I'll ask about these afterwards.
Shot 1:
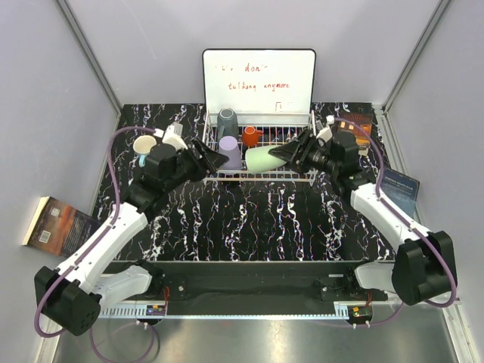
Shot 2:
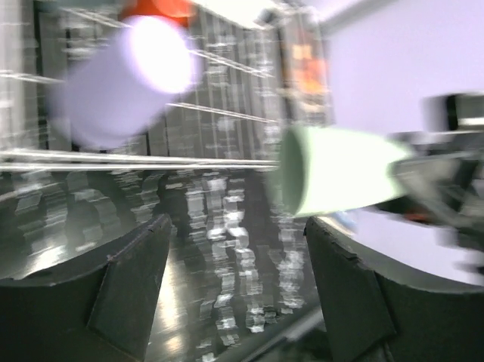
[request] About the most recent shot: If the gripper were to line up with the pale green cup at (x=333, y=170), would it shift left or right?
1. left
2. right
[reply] 2. right
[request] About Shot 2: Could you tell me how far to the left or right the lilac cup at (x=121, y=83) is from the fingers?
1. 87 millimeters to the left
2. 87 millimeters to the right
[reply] 1. 87 millimeters to the left
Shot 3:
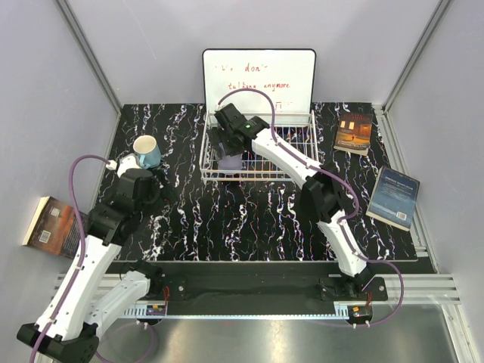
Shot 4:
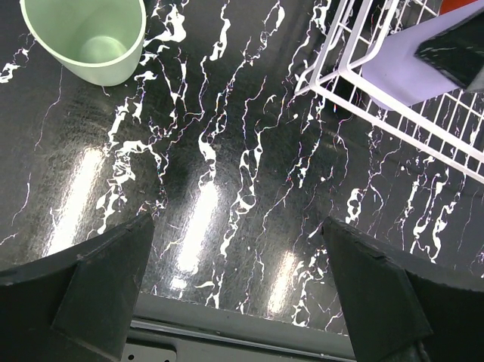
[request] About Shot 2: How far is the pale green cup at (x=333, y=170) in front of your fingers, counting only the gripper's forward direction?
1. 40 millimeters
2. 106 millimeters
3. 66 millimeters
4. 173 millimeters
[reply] 3. 66 millimeters
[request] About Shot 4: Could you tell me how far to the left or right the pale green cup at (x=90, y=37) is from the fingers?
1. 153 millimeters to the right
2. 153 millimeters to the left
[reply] 2. 153 millimeters to the left
